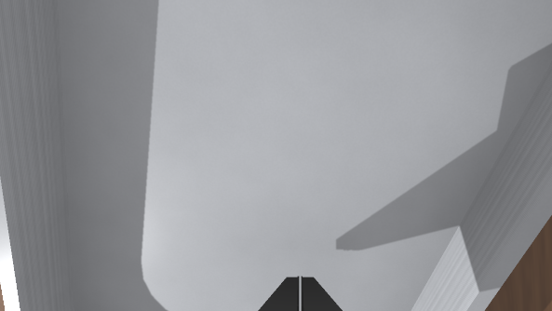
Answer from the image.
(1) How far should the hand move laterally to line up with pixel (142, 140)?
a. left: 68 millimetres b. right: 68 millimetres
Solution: a.
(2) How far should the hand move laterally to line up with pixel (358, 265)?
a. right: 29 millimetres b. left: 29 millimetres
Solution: a.
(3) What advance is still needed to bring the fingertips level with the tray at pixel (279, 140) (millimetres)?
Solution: 9 millimetres
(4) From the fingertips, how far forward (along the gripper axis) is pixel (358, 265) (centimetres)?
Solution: 1.0 centimetres
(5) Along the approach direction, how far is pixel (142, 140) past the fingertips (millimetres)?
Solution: 11 millimetres
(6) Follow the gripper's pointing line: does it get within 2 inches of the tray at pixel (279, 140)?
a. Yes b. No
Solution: b.
